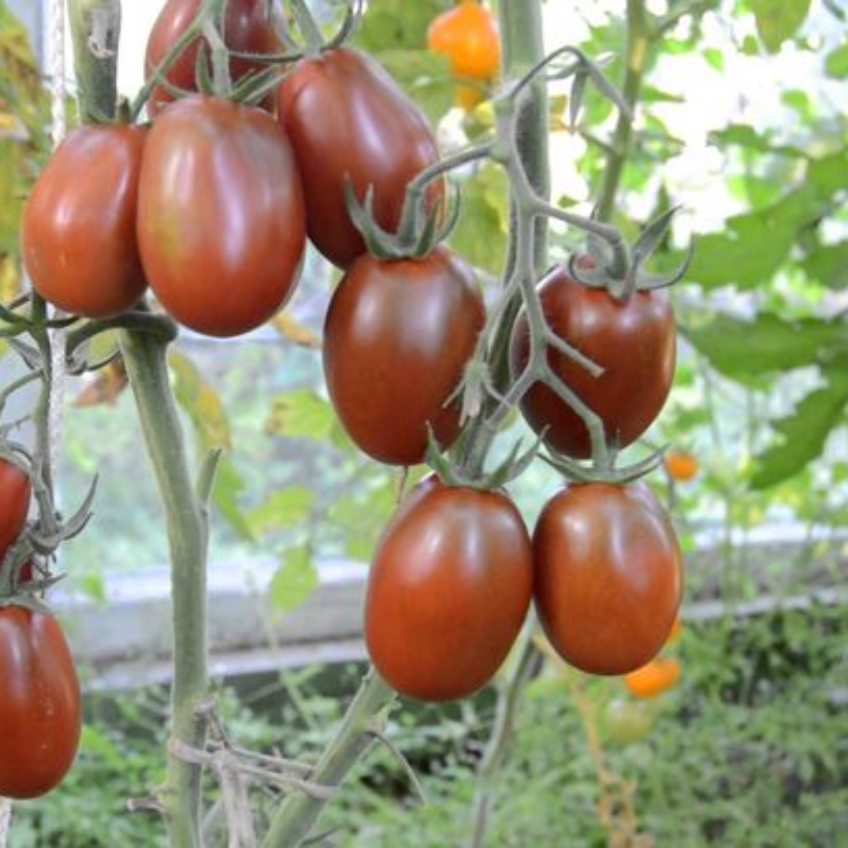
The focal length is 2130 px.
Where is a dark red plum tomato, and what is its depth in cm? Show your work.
Location: (221, 215)
Endpoints: (210, 98), (229, 335)
Apparent size = √((229 - 210)² + (335 - 98)²) = 238 px
True size ≈ 6.5 cm
Distance = focal length × true size / apparent size = 2130 × 6.5 / 238 = 58.2 cm
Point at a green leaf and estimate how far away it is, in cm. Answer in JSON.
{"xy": [811, 422], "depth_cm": 115.7}
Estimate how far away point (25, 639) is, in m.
0.649
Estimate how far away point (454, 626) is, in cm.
60.5
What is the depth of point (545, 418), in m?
0.618
